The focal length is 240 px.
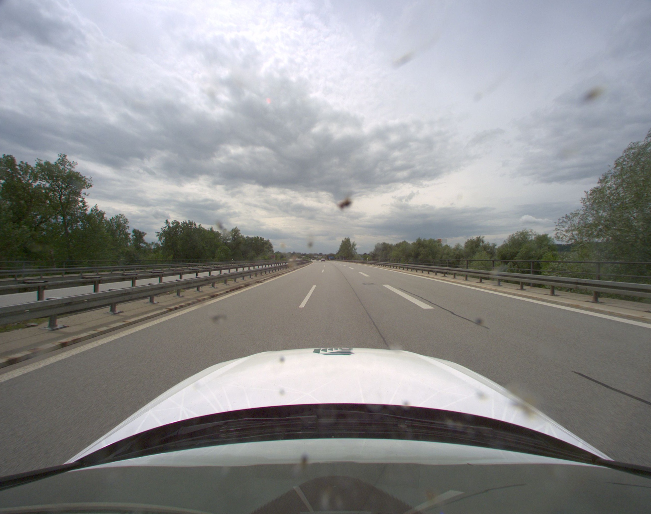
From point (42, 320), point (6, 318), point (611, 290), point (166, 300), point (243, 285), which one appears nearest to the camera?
point (6, 318)

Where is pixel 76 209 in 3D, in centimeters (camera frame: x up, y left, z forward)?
(797, 4416, 4252)

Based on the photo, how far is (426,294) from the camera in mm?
9360

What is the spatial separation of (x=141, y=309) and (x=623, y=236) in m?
16.1

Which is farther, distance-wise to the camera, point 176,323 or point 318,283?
point 318,283

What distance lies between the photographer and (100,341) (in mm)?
4769

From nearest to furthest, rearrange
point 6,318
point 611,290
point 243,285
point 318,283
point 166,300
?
point 6,318
point 611,290
point 166,300
point 243,285
point 318,283

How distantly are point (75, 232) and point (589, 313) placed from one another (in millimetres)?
57916

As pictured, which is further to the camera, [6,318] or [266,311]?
[266,311]

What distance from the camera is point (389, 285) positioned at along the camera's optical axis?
12.6 metres

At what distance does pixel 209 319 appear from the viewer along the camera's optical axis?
630cm

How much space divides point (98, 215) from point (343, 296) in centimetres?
5398

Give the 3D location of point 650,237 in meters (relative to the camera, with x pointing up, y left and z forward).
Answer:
(0.58, -10.62, 8.07)

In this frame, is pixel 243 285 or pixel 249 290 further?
pixel 243 285

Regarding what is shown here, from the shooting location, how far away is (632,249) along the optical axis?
854 centimetres

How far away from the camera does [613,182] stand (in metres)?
8.96

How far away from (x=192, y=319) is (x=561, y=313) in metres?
9.25

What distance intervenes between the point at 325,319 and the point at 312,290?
5625mm

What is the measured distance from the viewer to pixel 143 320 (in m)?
6.19

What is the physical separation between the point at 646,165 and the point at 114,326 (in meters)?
17.9

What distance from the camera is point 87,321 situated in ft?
18.3

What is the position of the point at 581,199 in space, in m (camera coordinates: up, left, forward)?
(2.21, -9.97, 9.67)

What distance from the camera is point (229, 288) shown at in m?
12.0
